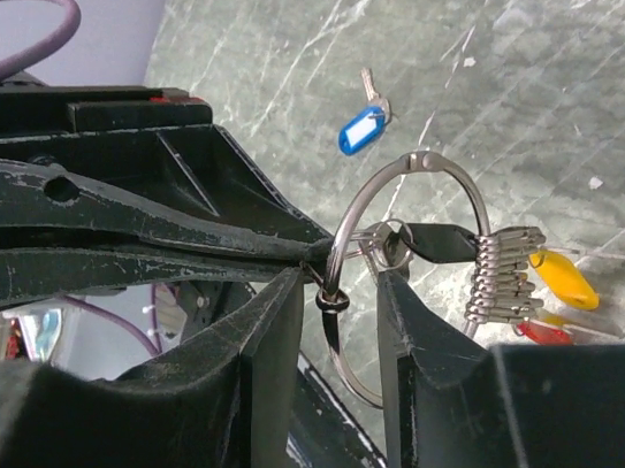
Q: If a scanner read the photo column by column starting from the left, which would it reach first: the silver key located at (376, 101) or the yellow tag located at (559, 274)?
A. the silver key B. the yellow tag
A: A
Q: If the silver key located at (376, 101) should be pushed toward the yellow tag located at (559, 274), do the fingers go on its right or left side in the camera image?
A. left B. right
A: A
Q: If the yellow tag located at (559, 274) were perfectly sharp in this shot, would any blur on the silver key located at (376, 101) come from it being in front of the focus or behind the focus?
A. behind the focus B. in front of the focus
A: A
